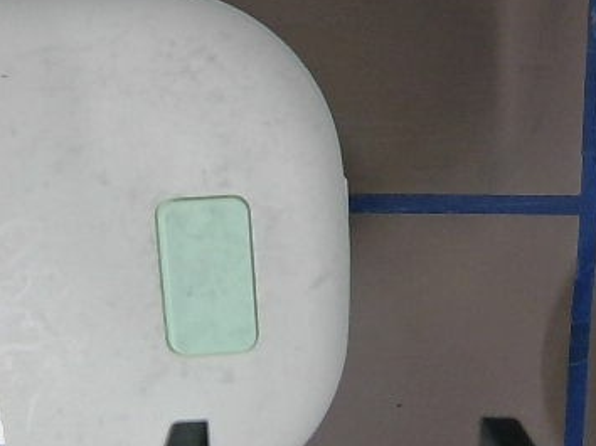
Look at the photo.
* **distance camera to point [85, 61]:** 0.207 m
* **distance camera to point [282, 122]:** 0.214 m
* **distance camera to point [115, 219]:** 0.213 m
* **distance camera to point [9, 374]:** 0.223 m
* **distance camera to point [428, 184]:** 0.398 m
